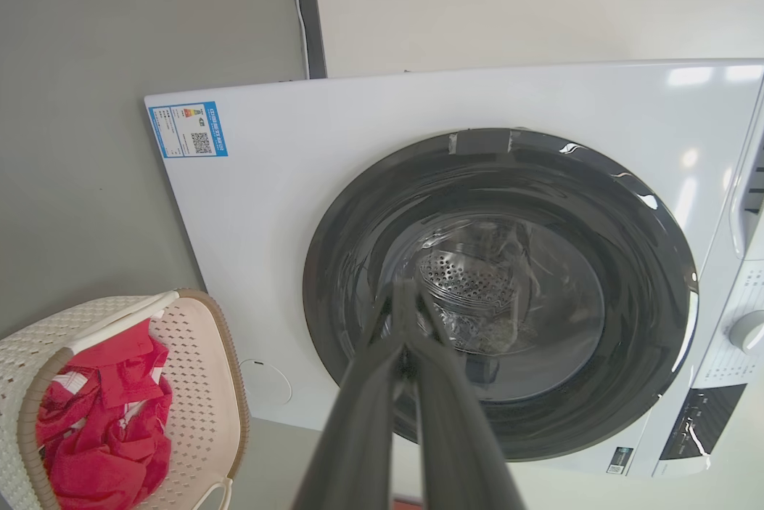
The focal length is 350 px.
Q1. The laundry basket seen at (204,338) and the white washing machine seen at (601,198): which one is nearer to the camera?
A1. white washing machine

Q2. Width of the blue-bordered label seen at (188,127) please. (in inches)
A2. 2.6

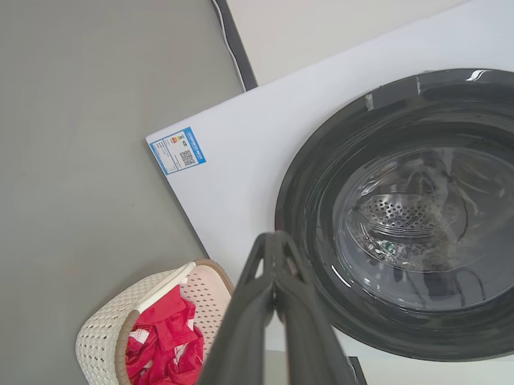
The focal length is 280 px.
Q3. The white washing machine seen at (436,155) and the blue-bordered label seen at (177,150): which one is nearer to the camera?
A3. white washing machine

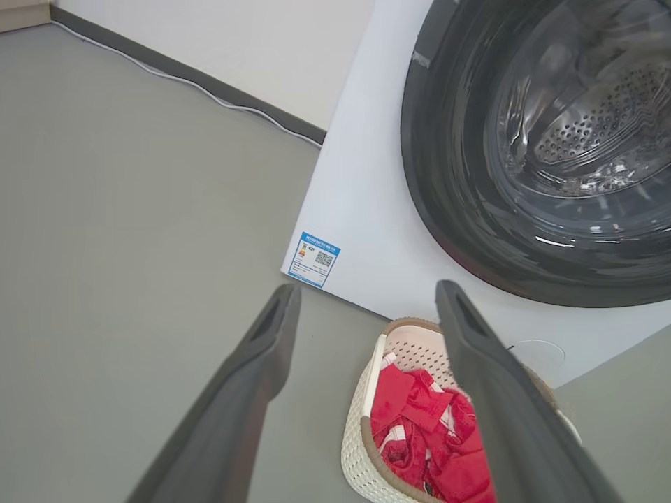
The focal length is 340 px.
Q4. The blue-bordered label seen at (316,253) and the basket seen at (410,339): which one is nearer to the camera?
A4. basket

